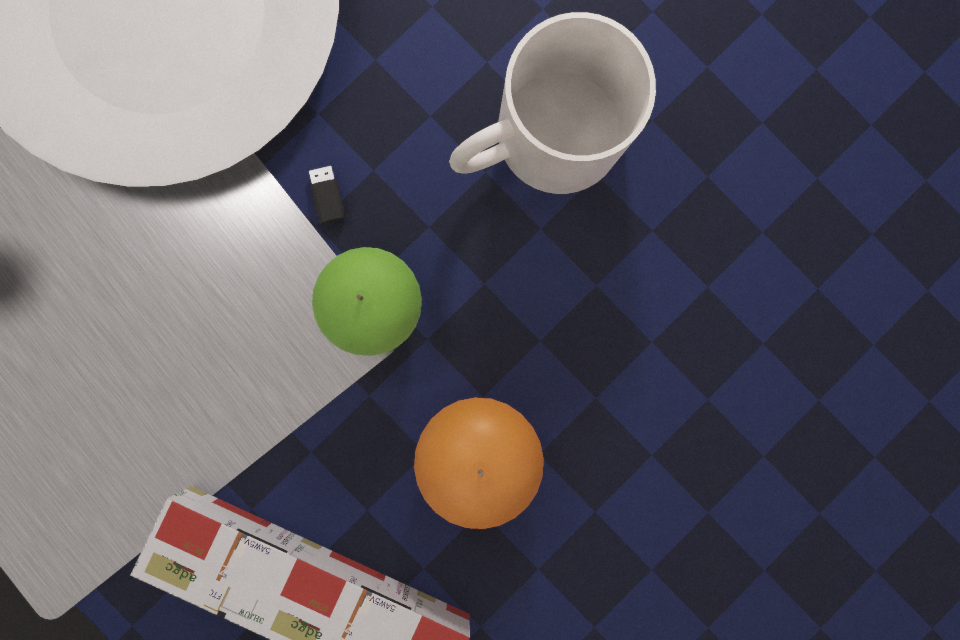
Need depth of the plug at (326,195) from the camera. Answer in inches.
That's 18.6 inches.
How far is it from the box at (281,579) over to point (63,77) (inches)?
~13.1 inches
Depth reading at the box at (281,579) (inches)?
16.9 inches from the camera.
Is it more than 30 inches from the camera to the mug at (567,105)? (yes/no)
No
